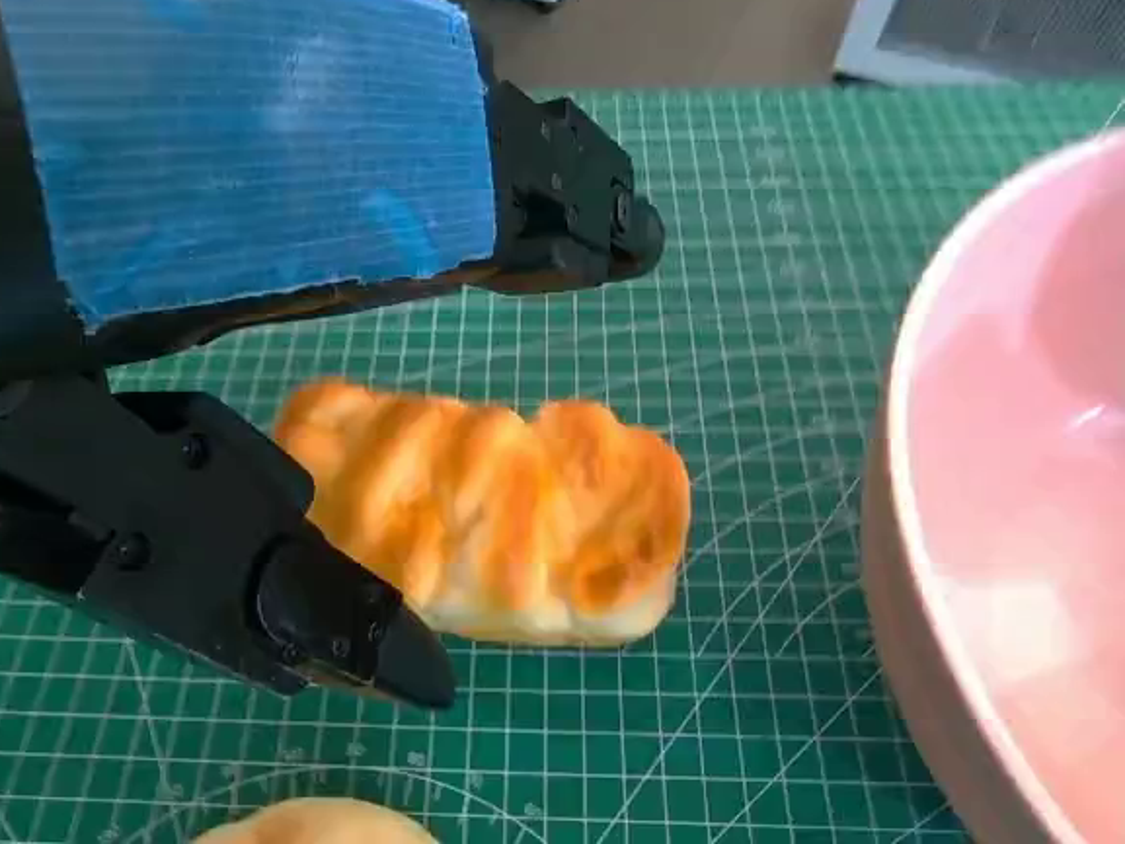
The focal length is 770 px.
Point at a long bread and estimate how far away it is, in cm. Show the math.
Position in the image: (490, 517)
Endpoints: (467, 639), (488, 404)
Size in the image = sqrt((488 - 467)^2 + (639 - 404)^2) = 236 px
True size: about 6.0 cm
Depth = focal length * true size / size in the image = 770 * 6.0 / 236 = 19.6 cm
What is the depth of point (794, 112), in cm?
31.5
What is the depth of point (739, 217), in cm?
28.7
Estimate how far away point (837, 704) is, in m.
0.20
